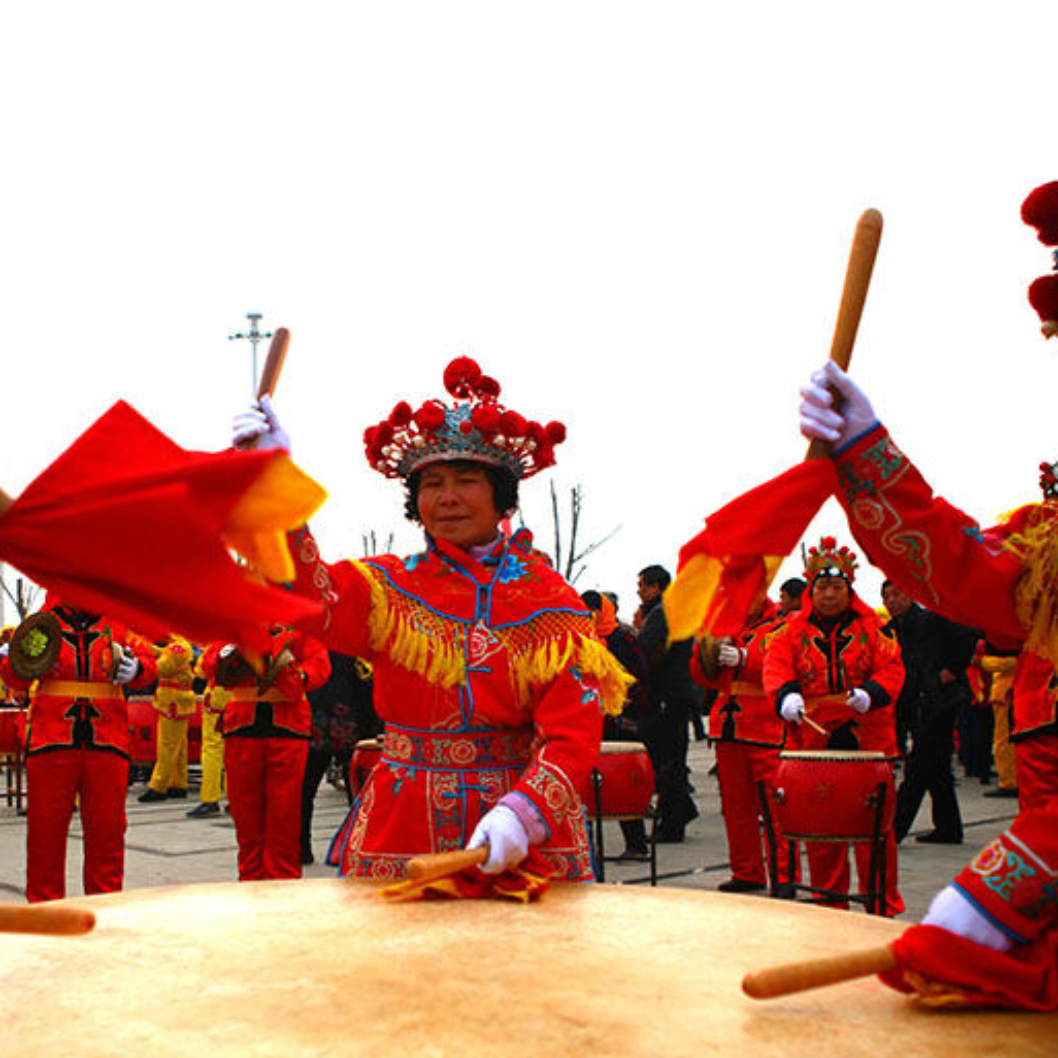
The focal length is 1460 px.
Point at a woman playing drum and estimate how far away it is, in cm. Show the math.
Position in the image: (463, 650)
Edges: (446, 370), (500, 885)
Size in the image = √((500 - 446)² + (885 - 370)²) = 518 px
Physical size ≈ 91.4 cm
Depth = focal length × physical size / size in the image = 1460 × 91.4 / 518 = 257.6 cm
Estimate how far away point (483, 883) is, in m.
2.161
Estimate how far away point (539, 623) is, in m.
2.572
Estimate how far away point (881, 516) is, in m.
1.802
